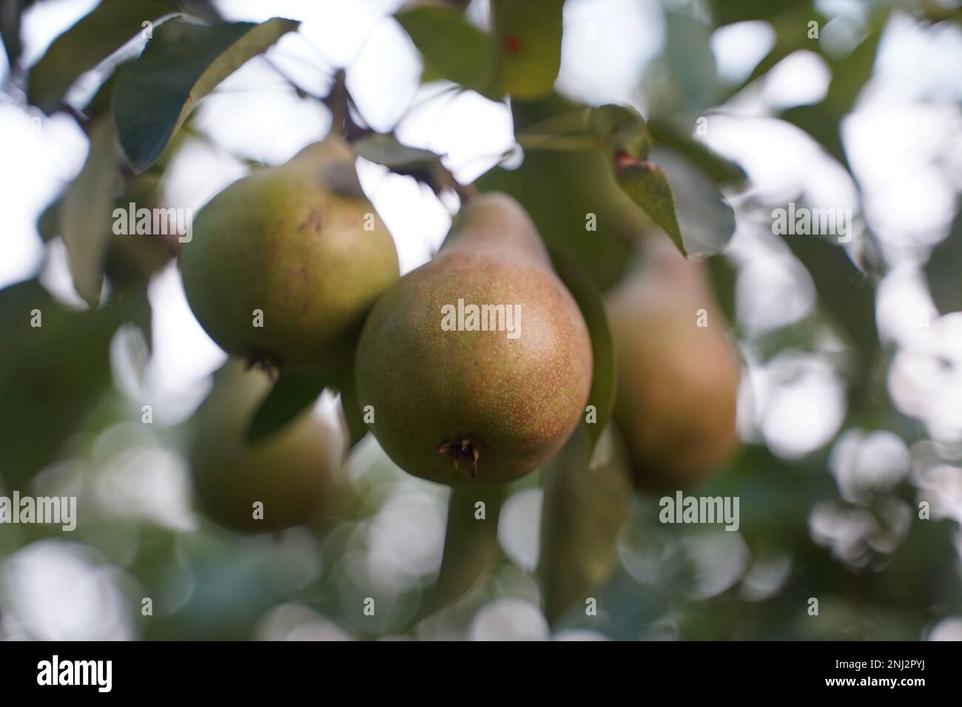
In this image, the depth of the blurred pear at (672, 370) is roughly 19in.
The camera is separated from the blurred leaf at (596, 336) by 16in.
Based on the photo, the length of the blurred pear at (672, 370) is estimated at 4in.
The pear at (472, 364) appears at a camera distance of 14in.
